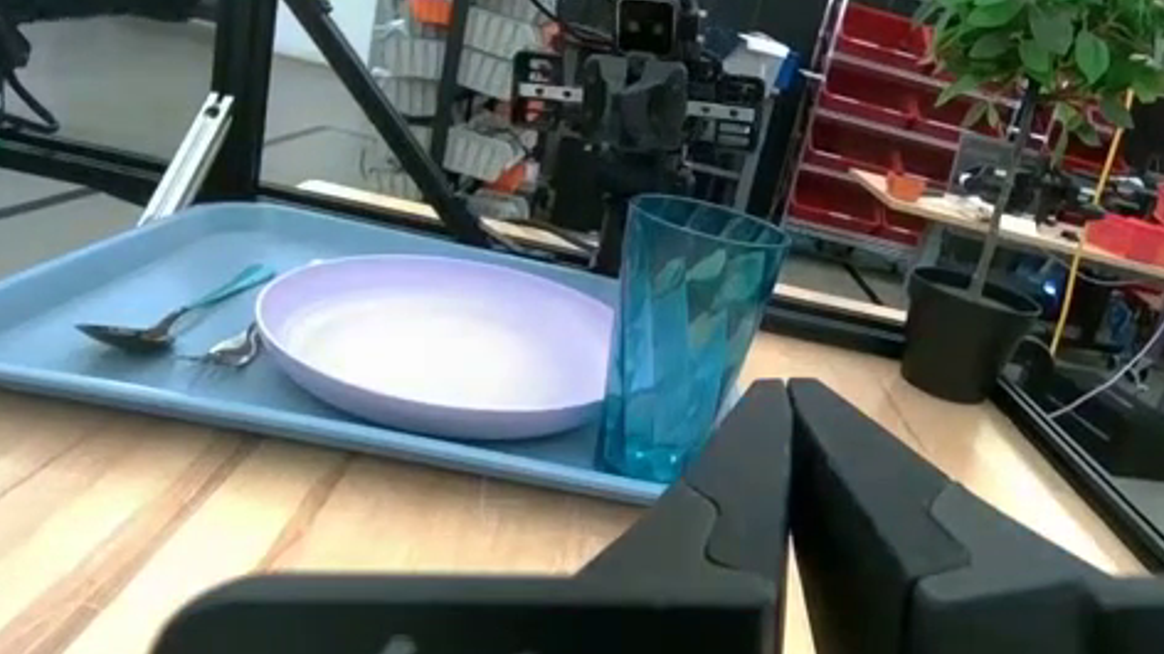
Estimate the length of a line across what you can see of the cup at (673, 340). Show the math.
Real size ≈ 7.1 cm
Opposite edges: (615, 329), (746, 355)
Size in pixels = sqrt((746 - 615)^2 + (355 - 329)^2) = 134 px
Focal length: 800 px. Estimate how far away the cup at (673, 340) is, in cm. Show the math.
Distance = focal length * real size / size in pixels = 800 * 7.1 / 134 = 42.4 cm
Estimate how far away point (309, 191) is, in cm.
77.1
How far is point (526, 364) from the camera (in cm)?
54.5
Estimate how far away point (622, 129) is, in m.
0.548
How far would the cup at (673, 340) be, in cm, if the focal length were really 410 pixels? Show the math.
Distance = focal length * real size / size in pixels = 410 * 7.1 / 134 = 21.7 cm
